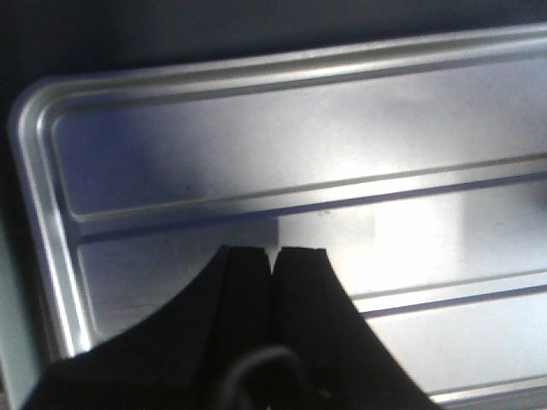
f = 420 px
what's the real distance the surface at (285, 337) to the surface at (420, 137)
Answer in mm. 109 mm
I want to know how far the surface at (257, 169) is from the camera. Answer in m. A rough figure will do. 0.15 m
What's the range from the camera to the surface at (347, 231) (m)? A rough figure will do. 0.16 m
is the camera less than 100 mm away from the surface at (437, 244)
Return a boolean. false
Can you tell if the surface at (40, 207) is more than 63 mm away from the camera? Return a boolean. true
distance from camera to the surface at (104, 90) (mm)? 144 mm
